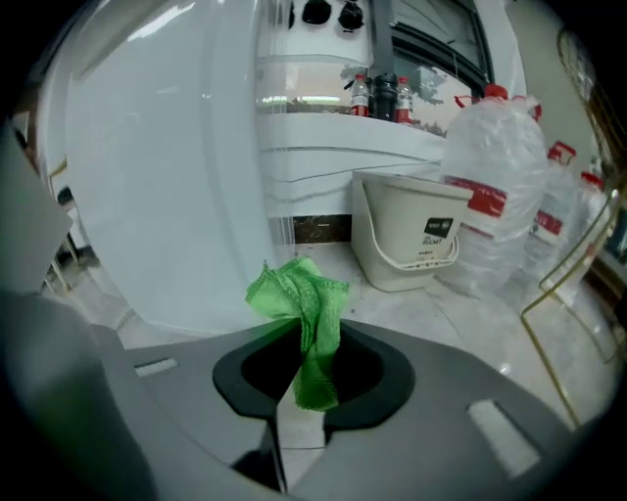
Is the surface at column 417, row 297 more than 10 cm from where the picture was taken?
yep

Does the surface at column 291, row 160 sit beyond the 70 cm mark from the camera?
nope

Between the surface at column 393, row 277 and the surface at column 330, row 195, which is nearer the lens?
the surface at column 393, row 277

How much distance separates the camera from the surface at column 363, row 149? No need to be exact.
35 cm

